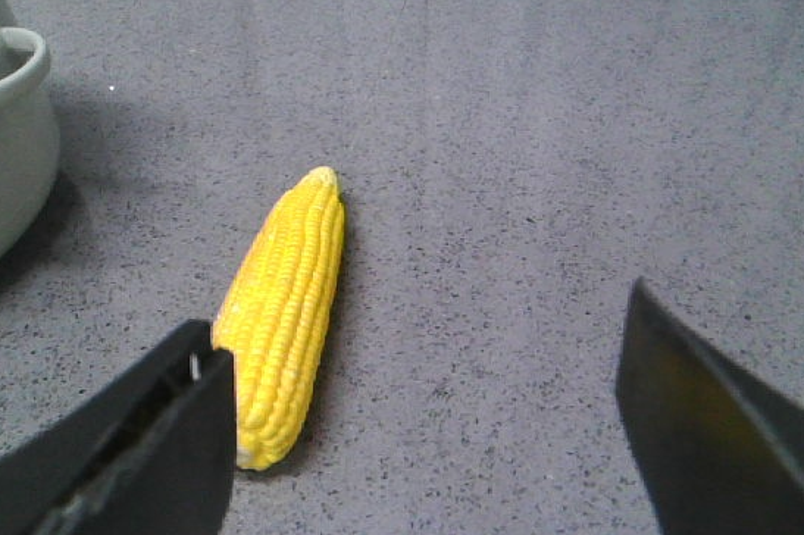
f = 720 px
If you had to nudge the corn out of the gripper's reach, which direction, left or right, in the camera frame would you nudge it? left
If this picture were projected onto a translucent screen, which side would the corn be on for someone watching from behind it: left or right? right
